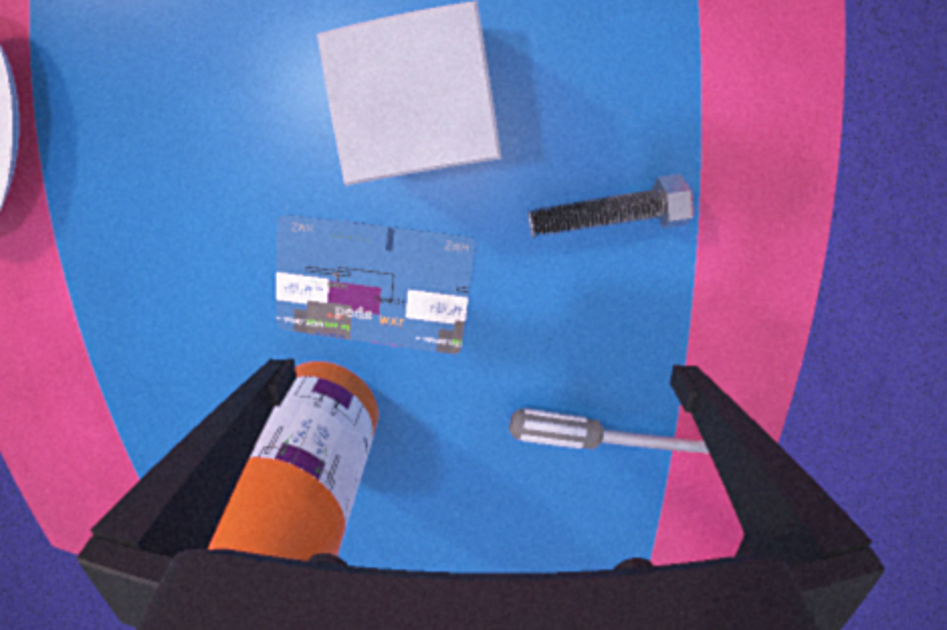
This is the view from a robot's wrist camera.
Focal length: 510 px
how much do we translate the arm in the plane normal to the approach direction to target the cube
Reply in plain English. 0.9 in to the left and 2.7 in up to line up with the cube.
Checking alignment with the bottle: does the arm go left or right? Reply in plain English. That's left.
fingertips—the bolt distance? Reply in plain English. Approximately 4.3 in.
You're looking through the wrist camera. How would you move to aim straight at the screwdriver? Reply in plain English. 1.8 in to the right and 3.1 in down, then it's aligned.
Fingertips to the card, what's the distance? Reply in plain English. approx 4.1 in
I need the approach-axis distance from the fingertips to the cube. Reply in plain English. Around 1.8 in forward.
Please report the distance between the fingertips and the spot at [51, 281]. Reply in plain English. I estimate 10.3 in.
